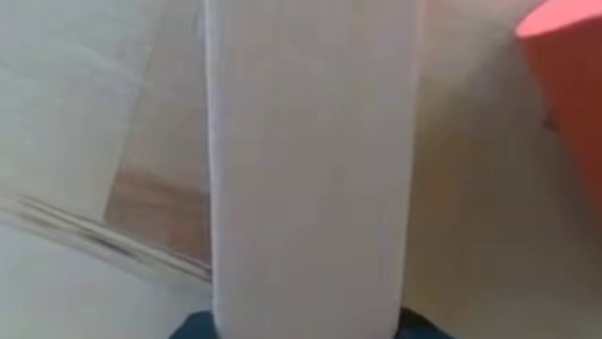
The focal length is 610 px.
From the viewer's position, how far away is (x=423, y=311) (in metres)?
0.103

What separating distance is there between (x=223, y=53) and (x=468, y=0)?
36 millimetres

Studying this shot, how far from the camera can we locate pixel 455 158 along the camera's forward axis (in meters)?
0.097

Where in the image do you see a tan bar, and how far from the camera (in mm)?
(313, 176), 87 mm

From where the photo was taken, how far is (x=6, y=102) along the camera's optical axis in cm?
9.3

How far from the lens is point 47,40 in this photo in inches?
3.60

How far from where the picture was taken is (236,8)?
0.083 m

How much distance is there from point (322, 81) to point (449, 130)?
23mm

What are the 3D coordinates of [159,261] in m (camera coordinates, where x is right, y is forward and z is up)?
(-0.024, 0.100, -0.015)

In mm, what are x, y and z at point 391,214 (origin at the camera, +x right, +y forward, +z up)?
(13, 90, -7)

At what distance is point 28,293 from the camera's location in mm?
101

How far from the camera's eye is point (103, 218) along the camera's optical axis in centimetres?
9.8

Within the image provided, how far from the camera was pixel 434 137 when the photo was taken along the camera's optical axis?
0.096 meters
